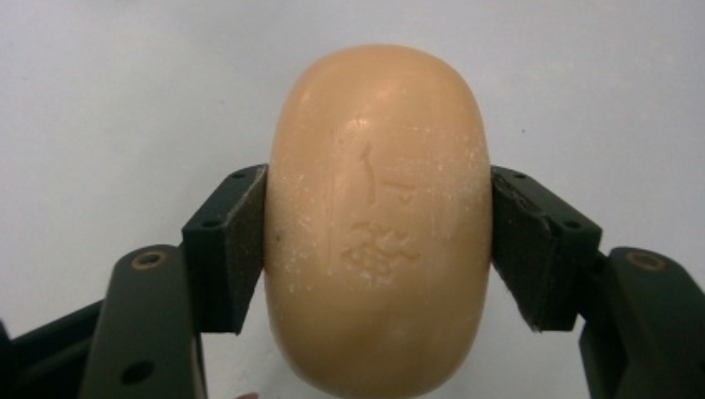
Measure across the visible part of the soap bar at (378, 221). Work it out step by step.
Real span ≈ 5.6 cm
Edges: (266, 221), (489, 221)
Apparent span = 489 − 266 = 223 px
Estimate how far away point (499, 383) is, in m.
0.149
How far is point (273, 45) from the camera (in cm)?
18.4
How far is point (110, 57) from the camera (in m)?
0.183
